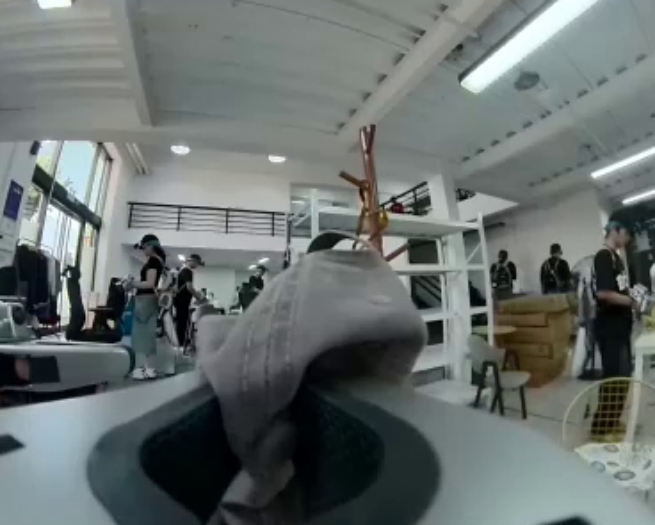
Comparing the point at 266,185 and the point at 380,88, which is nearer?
the point at 380,88

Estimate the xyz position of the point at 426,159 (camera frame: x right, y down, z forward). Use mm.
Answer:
(1292, -1275, 3268)

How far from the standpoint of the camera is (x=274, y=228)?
7.68 metres

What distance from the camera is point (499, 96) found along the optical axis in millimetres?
2149

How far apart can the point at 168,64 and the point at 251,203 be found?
6.14 m

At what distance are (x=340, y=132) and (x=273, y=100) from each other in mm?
846

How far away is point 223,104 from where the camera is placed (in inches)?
79.87

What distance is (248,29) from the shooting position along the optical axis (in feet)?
4.33

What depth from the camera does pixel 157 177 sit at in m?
6.38

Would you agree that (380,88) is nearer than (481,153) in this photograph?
Yes

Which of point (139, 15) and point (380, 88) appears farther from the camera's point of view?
point (380, 88)

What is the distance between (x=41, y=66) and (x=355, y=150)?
120.64 inches

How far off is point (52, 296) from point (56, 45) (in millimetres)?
3488

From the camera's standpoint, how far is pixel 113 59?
1.23m

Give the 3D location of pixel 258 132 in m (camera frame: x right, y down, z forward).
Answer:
(-0.629, -1.256, 2.335)

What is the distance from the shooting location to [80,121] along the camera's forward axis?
156.6cm

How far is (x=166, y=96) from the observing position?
69.88 inches

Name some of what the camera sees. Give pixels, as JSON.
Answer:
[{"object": "cap", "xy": [299, 347]}]
